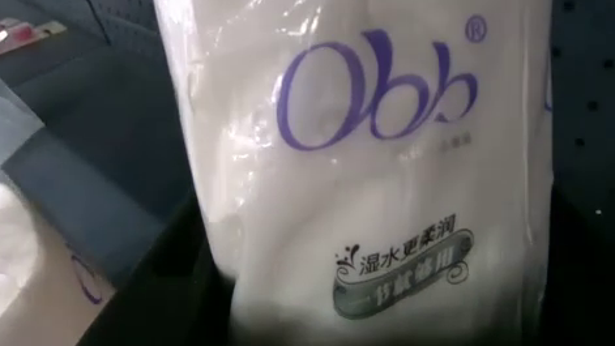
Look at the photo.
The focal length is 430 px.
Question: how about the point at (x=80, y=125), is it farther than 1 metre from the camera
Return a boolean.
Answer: false

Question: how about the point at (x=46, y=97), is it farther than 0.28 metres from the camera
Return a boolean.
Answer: true

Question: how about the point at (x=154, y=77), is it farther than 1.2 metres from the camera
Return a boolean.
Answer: false

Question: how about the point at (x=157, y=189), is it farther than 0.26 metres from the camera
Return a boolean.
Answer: true

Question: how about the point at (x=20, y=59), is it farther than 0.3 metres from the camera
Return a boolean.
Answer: true

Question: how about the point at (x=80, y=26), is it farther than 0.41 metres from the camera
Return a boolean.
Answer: true

